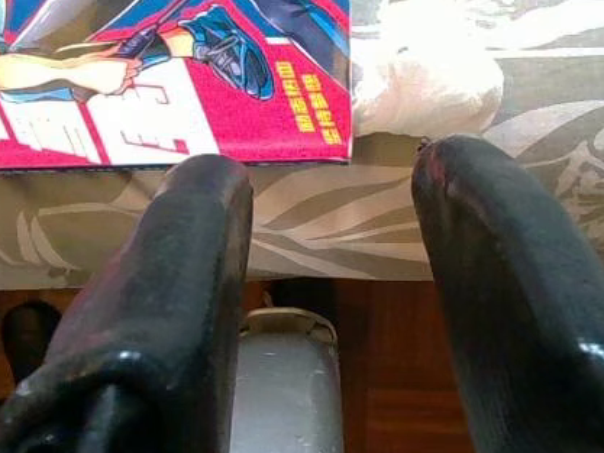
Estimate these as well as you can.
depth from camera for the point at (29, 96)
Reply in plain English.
Measured from the camera, the point at (29, 96) is 0.222 m away.
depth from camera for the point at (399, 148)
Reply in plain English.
Measured from the camera, the point at (399, 148) is 0.227 m away.
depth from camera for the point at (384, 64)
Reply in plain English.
Measured from the camera, the point at (384, 64) is 0.217 m away.
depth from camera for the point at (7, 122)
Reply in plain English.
Measured from the camera, the point at (7, 122) is 0.223 m away.
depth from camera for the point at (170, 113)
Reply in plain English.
Measured from the camera, the point at (170, 113) is 0.220 m away.
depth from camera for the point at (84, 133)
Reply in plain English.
Measured from the camera, the point at (84, 133) is 0.222 m away.
